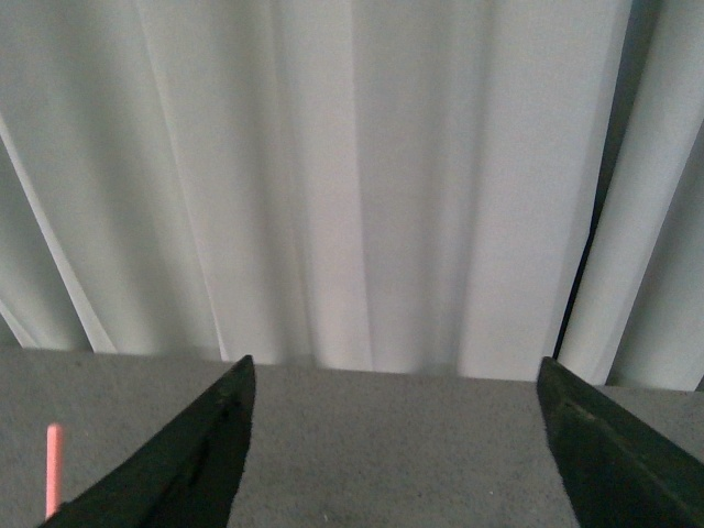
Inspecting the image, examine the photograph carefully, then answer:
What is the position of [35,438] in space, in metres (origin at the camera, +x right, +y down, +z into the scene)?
(-0.389, 0.207, 0.532)

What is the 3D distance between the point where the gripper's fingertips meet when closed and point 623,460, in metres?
0.047

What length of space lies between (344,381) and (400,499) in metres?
0.182

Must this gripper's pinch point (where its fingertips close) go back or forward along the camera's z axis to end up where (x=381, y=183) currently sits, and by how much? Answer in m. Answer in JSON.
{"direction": "forward", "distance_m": 0.352}

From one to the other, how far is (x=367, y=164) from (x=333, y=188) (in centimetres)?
4.7

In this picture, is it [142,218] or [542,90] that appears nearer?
[542,90]

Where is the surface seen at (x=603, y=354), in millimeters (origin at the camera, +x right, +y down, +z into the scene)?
(315, 107, 548)

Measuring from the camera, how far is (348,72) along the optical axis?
397 millimetres

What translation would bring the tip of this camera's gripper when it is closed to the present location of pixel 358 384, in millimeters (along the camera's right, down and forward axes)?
(-1, 133, 492)

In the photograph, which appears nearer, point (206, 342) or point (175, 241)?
point (175, 241)

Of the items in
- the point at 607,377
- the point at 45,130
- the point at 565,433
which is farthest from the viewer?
the point at 607,377

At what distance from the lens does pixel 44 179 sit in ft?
1.614

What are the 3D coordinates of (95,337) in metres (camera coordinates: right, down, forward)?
(-0.380, 0.099, 0.640)

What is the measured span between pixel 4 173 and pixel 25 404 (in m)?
0.301

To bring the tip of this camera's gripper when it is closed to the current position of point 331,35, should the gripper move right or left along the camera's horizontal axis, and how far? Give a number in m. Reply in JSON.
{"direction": "left", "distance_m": 0.027}

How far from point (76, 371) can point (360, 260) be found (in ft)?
1.496

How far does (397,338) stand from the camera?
579 millimetres

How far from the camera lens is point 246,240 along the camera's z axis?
0.524 meters

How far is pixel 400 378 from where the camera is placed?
1.962ft

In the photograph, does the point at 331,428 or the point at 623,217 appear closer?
the point at 623,217

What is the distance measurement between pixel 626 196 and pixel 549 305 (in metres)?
0.144

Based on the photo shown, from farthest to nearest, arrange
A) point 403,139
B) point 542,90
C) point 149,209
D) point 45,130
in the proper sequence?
1. point 149,209
2. point 45,130
3. point 403,139
4. point 542,90

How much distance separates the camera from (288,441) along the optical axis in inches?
20.36

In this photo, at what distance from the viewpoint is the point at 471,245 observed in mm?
499

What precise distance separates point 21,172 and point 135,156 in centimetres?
12.0

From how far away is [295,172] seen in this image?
0.488 meters

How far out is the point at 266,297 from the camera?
0.576m
